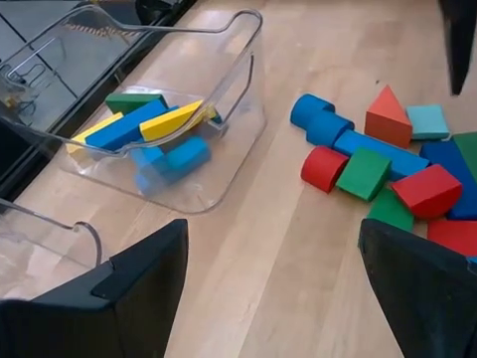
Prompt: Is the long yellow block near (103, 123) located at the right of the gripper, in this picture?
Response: Nope

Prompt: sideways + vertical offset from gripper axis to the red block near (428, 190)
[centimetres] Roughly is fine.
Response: Right: 12 cm, then down: 3 cm

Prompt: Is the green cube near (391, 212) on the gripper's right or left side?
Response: Right

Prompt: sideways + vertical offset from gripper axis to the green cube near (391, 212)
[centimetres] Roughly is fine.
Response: Right: 10 cm, then down: 5 cm

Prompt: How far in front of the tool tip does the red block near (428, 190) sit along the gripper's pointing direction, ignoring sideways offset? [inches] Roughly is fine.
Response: 5 in

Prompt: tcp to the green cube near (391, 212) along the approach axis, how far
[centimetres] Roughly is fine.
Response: 12 cm

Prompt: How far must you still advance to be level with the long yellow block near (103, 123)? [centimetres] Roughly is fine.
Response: 27 cm

